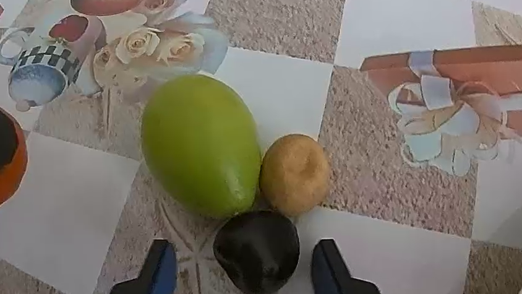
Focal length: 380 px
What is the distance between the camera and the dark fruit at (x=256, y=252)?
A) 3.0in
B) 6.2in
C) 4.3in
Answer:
C
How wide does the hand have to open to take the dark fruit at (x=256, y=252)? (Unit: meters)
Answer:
0.026m.
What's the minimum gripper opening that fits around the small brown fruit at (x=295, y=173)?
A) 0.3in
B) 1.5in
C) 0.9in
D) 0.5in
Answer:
C
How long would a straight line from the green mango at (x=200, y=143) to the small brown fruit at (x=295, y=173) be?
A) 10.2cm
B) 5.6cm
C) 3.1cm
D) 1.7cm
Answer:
C
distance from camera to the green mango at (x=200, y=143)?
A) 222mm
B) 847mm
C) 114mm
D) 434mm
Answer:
C
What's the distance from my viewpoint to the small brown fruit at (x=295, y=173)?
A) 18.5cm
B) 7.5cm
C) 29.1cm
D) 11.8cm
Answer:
D
